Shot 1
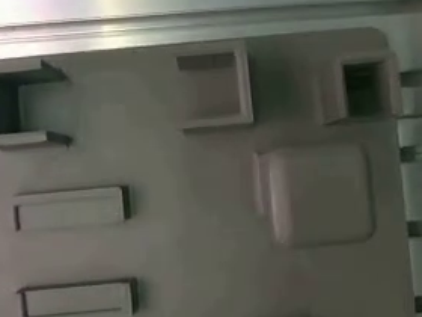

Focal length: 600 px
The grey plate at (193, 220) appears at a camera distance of 31 cm.
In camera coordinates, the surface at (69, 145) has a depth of 31 cm.
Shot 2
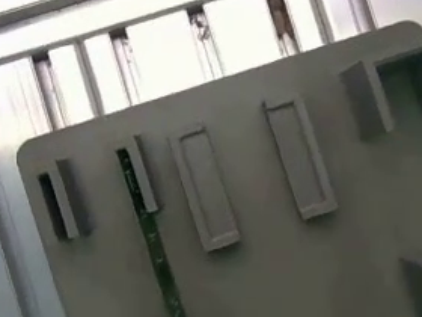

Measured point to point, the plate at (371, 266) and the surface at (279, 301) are 5 cm apart.
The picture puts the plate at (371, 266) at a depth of 29 cm.
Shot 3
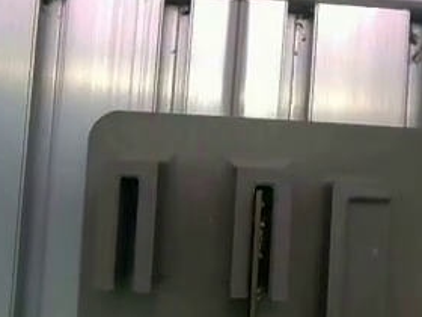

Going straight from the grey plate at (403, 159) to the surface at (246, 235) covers 5 cm.
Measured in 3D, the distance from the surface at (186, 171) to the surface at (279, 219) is 4 cm.
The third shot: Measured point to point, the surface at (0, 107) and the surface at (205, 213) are 7 cm apart.
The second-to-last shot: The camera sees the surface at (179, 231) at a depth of 29 cm.
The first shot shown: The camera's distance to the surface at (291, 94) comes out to 31 cm.
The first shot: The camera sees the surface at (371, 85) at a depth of 29 cm.
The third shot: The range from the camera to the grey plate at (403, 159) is 18 cm.
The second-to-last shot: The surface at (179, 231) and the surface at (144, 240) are 2 cm apart.
